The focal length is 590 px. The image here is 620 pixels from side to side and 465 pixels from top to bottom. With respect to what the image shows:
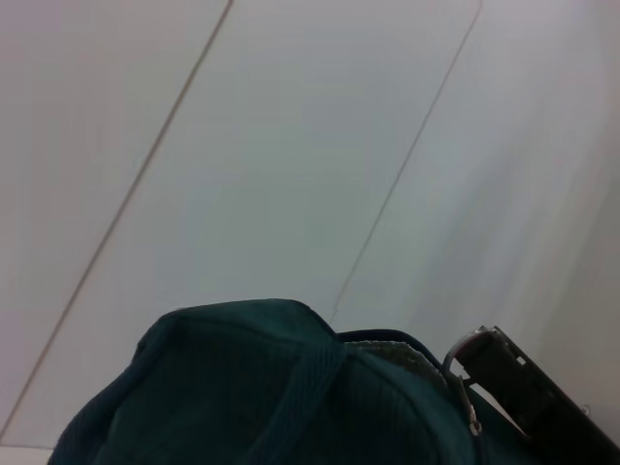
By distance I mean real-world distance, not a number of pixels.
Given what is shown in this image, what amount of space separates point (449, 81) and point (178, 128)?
44.4 cm

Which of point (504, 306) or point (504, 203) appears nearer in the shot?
point (504, 203)

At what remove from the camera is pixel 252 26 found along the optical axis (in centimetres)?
52.1

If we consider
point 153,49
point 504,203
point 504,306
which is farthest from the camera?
point 504,306

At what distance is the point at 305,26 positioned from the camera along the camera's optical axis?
56.8 cm

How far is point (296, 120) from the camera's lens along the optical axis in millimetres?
604

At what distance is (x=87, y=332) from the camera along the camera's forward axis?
501 mm

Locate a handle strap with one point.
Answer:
[300, 392]

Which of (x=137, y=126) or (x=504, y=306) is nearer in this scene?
(x=137, y=126)

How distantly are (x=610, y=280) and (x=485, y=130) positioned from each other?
3.050 ft

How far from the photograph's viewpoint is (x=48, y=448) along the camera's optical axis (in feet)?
1.68

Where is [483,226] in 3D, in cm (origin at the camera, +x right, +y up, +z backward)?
(32.5, 1.6, -106.7)

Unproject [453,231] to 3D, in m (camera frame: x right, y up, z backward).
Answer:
(0.249, 0.007, -0.978)

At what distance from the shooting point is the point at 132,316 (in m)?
0.53

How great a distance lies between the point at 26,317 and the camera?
0.46 metres

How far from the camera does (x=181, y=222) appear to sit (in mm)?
536

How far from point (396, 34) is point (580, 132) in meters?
0.80

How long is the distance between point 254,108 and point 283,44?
0.07m
